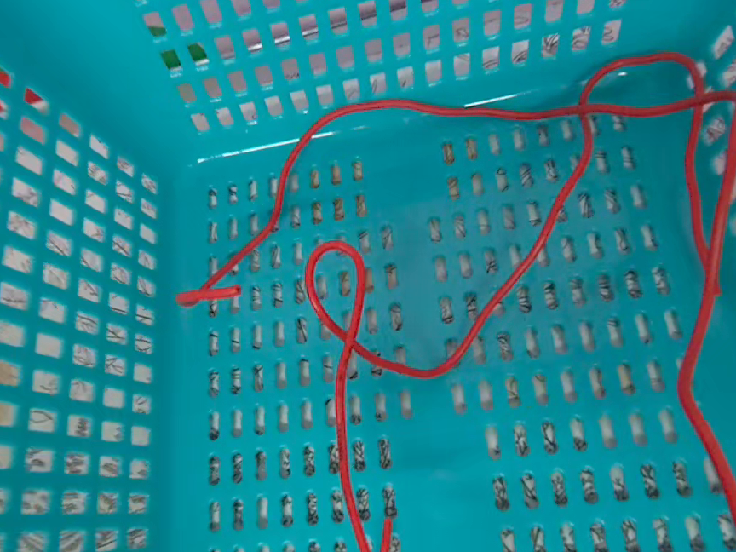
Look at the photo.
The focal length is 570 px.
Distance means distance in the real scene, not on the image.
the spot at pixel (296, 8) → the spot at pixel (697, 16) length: 5.3 inches
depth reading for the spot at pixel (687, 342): 7.8 inches
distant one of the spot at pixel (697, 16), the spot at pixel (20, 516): The spot at pixel (697, 16)
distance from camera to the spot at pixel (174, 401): 8.2 inches
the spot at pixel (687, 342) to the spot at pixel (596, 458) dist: 1.9 inches
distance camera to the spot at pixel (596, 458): 7.4 inches
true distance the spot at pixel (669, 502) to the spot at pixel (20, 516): 7.4 inches
